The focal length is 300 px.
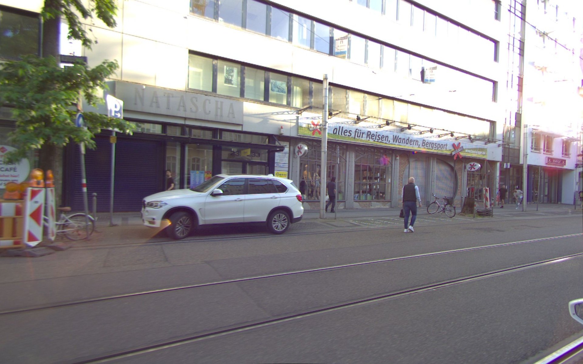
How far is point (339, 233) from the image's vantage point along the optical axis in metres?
8.71

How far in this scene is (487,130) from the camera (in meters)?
24.4

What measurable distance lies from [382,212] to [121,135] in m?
12.0

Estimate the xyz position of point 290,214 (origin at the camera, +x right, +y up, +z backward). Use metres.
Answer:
(-0.12, -0.93, -9.46)

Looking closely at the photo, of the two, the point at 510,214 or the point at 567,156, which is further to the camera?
the point at 567,156

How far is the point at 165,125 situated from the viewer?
13.8 m

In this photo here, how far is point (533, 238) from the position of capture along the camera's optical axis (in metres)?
8.60

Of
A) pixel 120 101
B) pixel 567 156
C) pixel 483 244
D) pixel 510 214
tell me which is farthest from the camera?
pixel 567 156

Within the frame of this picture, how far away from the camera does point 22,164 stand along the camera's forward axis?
10339 millimetres

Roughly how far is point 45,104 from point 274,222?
239 inches

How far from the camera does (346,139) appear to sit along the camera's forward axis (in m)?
16.7

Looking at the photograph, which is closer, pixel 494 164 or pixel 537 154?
pixel 494 164

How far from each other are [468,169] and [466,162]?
1.07m

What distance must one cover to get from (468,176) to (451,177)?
2.18 meters

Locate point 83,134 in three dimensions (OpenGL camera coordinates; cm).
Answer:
(-443, 100, -630)

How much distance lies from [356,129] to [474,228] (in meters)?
8.36

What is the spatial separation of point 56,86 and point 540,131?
3585cm

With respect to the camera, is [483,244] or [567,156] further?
[567,156]

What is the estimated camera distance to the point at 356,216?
13.0 meters

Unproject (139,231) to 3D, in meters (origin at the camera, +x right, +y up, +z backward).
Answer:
(-4.19, -1.23, -8.13)

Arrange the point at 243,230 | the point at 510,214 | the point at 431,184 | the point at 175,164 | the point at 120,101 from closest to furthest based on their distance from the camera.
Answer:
the point at 243,230 → the point at 120,101 → the point at 175,164 → the point at 510,214 → the point at 431,184

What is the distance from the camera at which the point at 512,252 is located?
21.8 ft

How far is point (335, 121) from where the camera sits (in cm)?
1623
